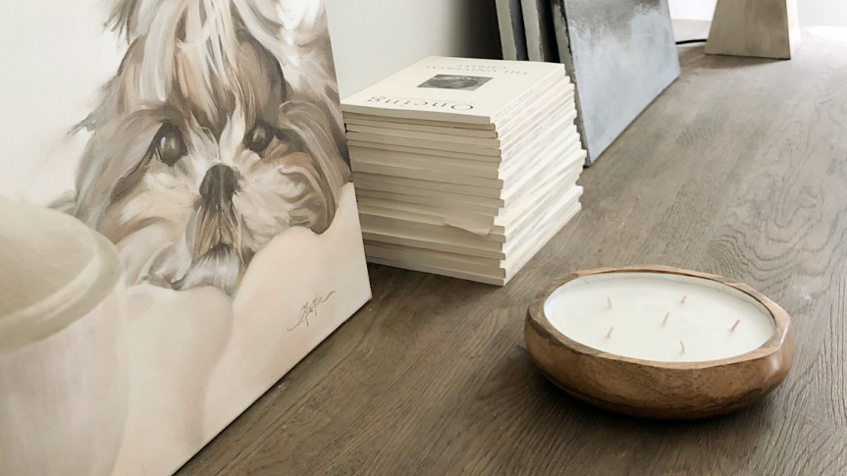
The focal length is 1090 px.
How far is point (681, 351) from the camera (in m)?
0.87
